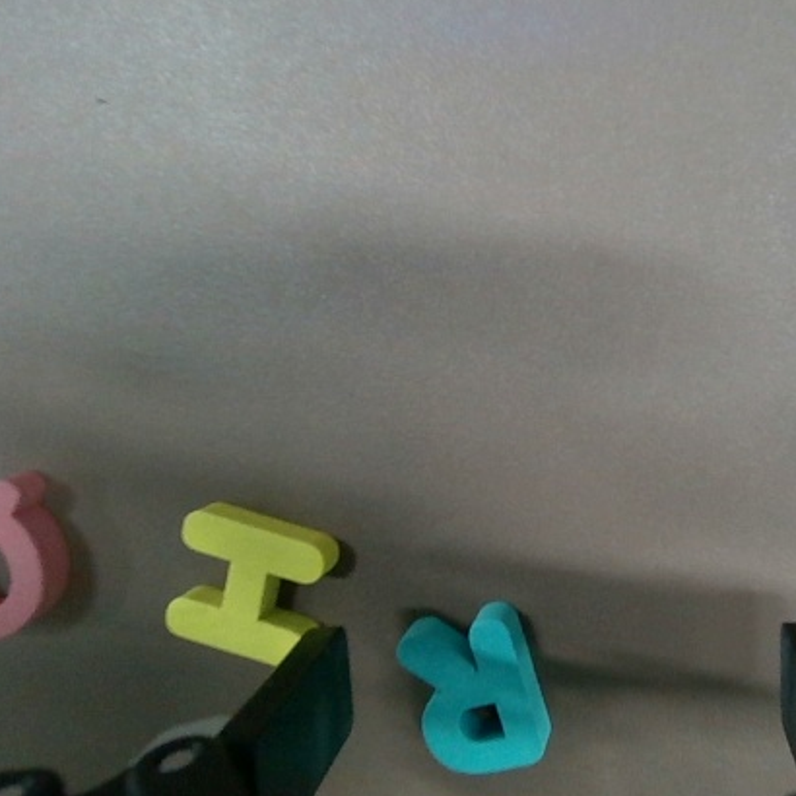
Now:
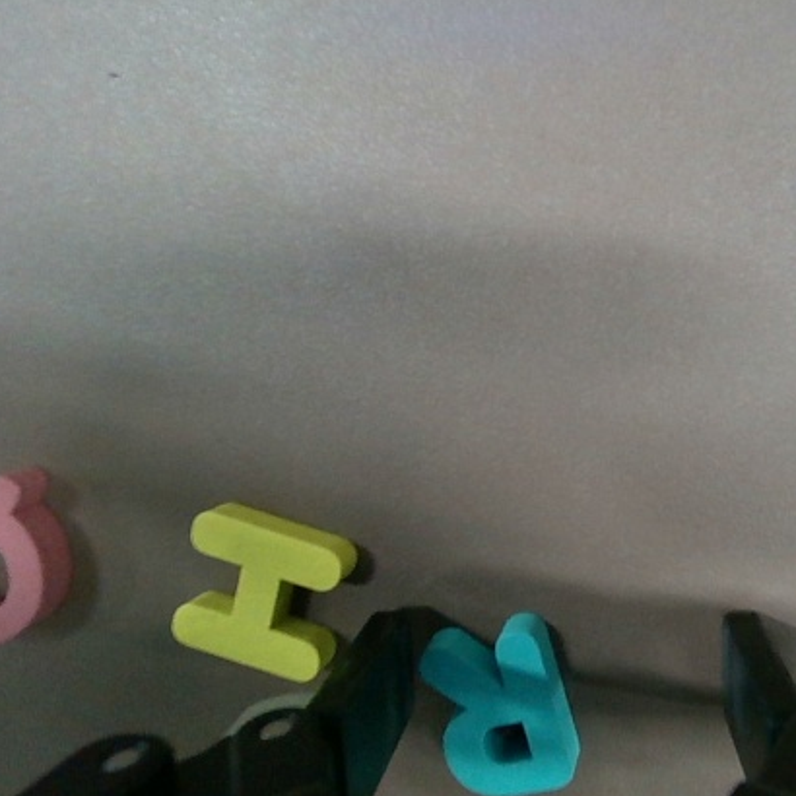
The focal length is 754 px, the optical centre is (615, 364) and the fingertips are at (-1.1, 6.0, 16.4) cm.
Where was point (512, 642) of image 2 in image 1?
[485, 629]
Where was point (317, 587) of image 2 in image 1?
[302, 580]
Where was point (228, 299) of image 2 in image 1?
[213, 311]
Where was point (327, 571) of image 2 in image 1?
[310, 566]
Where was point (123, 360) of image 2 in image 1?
[116, 369]
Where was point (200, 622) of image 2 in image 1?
[192, 614]
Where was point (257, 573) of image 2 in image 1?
[245, 568]
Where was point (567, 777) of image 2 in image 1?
[538, 755]
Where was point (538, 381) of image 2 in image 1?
[506, 384]
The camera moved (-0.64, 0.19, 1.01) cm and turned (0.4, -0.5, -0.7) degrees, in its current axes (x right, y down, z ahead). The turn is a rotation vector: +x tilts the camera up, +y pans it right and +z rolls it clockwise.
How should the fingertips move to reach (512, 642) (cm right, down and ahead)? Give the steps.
Same point in image 1: (485, 629)
Lens distortion: small
With the camera's turn undone = (485, 629) rotated by (-0.4, 0.5, 0.7) degrees = (488, 633)
Disparity in x = 488 − 512 = -24 px
Pixels from centre = 488 − 615 = -127 px
Depth = (focal length × move right − pixels from centre × move ahead) ÷ disparity = (754 × (-0.64) − (-127) × 1.01) ÷ (-24) = (-482.56 − (-128.27)) ÷ (-24) = -354.29 ÷ (-24) = 14.8 cm
Right of the camera = (x − centre x) × depth ÷ focal length = (512 − 615) × 14.8 ÷ 754 = -2.0 cm
Down from the camera = (y − centre y) × depth ÷ focal length = (642 − 364) × 14.8 ÷ 754 = 5.5 cm
Offset = (right, down, depth) − fingertips = (-2.0, 5.5, 14.8) − (-1.1, 6.0, 16.4) = (-0.9, -0.5, -1.6) cm
Between the fingers? yes
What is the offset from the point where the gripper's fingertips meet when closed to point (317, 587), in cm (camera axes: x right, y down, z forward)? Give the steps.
Same point in image 1: (302, 580)
Lens distortion: small
With the camera's turn undone = (302, 580) rotated by (-0.4, 0.5, 0.7) degrees = (306, 581)
Disparity in x = 306 − 317 = -11 px
Pixels from centre = 306 − 615 = -309 px
Depth = (focal length × move right − pixels from centre × move ahead) ÷ disparity = (754 × (-0.64) − (-309) × 1.01) ÷ (-11) = (-482.56 − (-312.09)) ÷ (-11) = -170.47 ÷ (-11) = 15.5 cm
Right of the camera = (x − centre x) × depth ÷ focal length = (317 − 615) × 15.5 ÷ 754 = -6.1 cm
Down from the camera = (y − centre y) × depth ÷ focal length = (587 − 364) × 15.5 ÷ 754 = 4.6 cm
Offset = (right, down, depth) − fingertips = (-6.1, 4.6, 15.5) − (-1.1, 6.0, 16.4) = (-5.0, -1.4, -0.9) cm
Between the fingers? no
